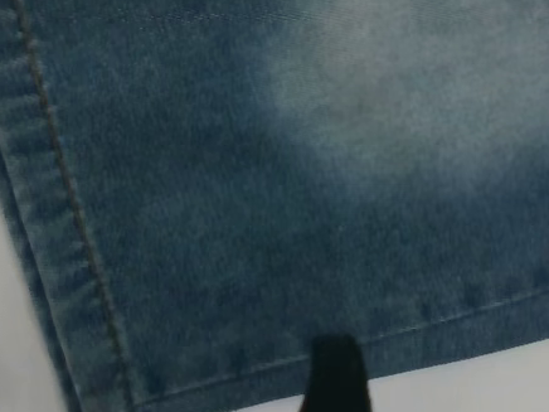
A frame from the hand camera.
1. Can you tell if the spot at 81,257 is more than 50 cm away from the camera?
no
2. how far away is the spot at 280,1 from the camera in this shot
21.6 cm
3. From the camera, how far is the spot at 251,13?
21.5 cm
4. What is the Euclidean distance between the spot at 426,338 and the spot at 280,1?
10.5 cm
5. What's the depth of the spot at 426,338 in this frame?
22.7 cm
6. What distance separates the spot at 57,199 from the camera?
20.4 cm
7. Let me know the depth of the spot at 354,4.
22.0 cm
